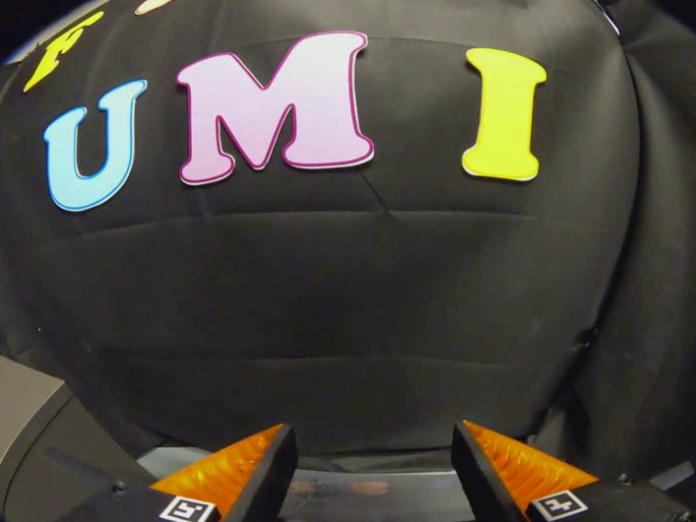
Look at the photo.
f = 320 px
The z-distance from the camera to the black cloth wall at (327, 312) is 59 cm.
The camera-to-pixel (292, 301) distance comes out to 59 cm.
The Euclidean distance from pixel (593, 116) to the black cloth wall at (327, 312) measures 71 cm.
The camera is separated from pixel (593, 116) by 42 cm.
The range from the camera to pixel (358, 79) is 46 cm.
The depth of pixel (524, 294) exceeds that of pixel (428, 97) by 9 cm.
